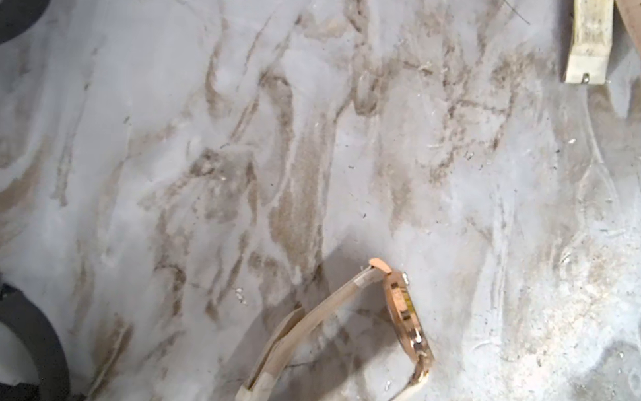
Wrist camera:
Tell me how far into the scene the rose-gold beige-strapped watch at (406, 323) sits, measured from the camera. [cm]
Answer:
About 13.2 cm from the camera.
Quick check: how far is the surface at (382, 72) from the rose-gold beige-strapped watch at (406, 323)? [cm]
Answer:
approx 8.2 cm
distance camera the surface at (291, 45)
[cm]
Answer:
I'd estimate 16.1 cm.
